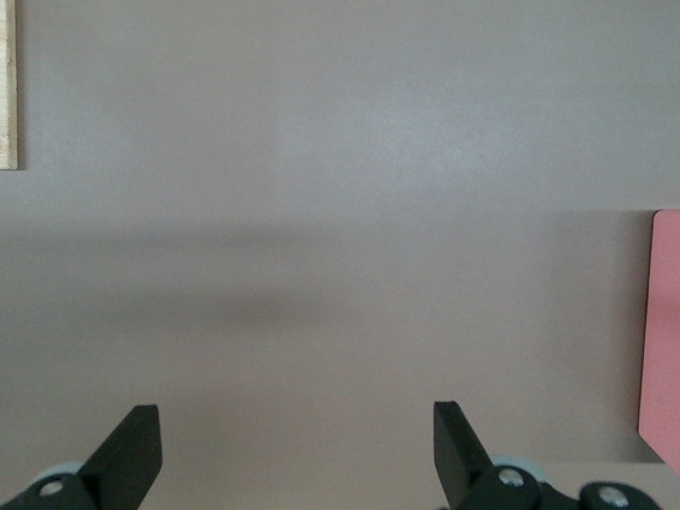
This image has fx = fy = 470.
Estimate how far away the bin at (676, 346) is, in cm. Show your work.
Real size ≈ 30.3 cm
Edge pixels: (674, 210), (674, 471)
Apparent size = 471 − 210 = 261 px
Depth = focal length × real size ÷ apparent size = 470 × 30.3 ÷ 261 = 54.6 cm
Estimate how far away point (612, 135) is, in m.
0.563
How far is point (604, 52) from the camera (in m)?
0.551
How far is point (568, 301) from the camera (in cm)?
58.9
